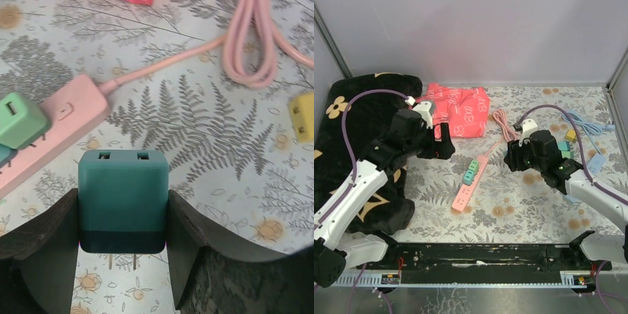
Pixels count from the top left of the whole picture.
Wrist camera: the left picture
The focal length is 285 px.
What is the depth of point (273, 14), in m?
0.27
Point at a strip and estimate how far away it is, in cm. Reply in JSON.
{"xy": [1, 167], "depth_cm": 26.7}
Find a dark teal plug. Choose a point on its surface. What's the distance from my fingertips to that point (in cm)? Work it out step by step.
Where the fingertips would meet: pixel (123, 195), depth ~ 14.9 cm
Dark teal plug: pixel (123, 179), depth ~ 12.3 cm
Ahead = object depth - fingertip depth = 12.3 - 14.9 = -2.6 cm
Right of the fingertips ~ 0.0 cm
Down from the fingertips ~ -1.0 cm
Distance = sqrt(ahead**2 + right**2 + down**2) = sqrt((-2.6)**2 + 0.0**2 + (-1.0)**2) = 2.8 cm
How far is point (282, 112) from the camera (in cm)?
26.1
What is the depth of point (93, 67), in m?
0.30
